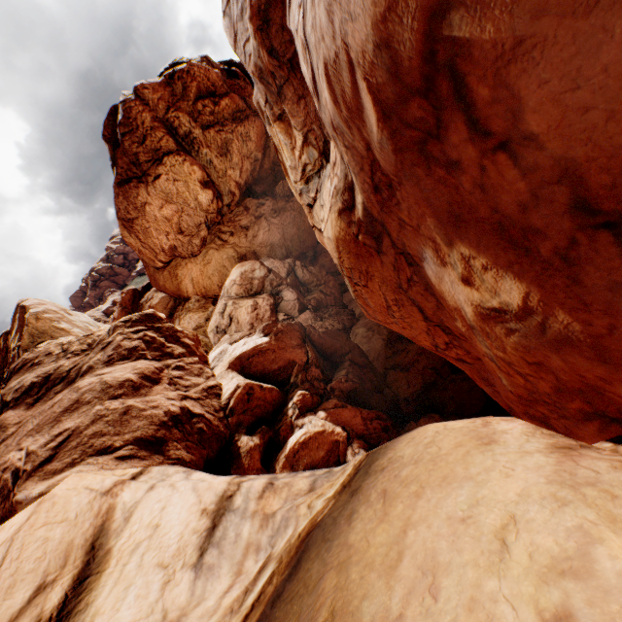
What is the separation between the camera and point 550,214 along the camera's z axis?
13.1 feet

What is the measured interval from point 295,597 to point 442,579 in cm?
105

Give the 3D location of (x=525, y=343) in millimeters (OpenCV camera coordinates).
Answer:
(3930, 597, 5703)

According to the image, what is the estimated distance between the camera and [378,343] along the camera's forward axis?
27.3m

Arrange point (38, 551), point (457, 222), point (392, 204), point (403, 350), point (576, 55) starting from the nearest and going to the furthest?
point (576, 55), point (38, 551), point (457, 222), point (392, 204), point (403, 350)

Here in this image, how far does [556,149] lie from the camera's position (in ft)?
10.9

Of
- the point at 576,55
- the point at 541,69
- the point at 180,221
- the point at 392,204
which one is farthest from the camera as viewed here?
the point at 180,221

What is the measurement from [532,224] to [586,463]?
3423 mm

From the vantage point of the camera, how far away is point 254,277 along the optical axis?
108 ft

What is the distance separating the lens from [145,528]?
3.56m

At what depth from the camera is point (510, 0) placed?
272cm

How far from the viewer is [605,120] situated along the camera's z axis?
281 cm

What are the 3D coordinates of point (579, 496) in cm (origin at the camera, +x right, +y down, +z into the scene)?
(145, 100, 168)

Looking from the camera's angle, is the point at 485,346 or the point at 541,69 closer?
the point at 541,69

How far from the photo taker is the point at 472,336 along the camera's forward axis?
7.36 meters

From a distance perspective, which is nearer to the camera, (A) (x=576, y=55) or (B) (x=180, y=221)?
(A) (x=576, y=55)

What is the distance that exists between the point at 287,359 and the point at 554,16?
18746mm

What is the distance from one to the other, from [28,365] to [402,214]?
2488cm

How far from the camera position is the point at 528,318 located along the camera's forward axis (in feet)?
17.2

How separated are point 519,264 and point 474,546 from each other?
4.57 m

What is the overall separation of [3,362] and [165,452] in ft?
109

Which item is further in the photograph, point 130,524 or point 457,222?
point 457,222

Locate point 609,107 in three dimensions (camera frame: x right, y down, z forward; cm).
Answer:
(261, -178, 272)
